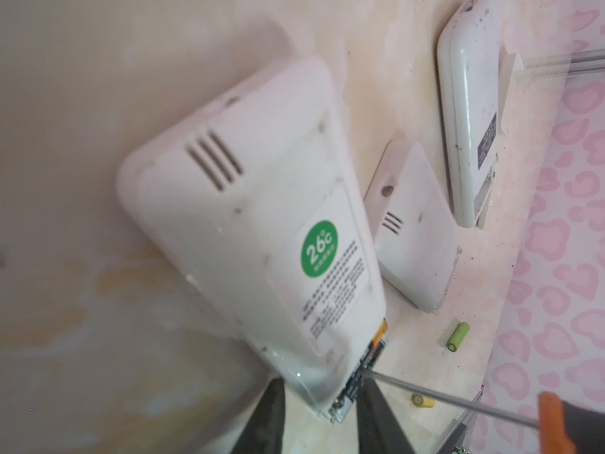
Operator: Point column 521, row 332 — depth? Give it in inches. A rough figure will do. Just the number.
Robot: 24
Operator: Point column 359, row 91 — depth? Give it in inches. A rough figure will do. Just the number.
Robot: 4
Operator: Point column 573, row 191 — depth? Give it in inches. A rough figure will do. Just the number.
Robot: 23
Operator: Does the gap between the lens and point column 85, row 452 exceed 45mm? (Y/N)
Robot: Y
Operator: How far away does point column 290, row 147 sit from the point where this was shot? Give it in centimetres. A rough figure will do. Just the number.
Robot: 6
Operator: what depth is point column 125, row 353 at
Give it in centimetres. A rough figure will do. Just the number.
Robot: 6
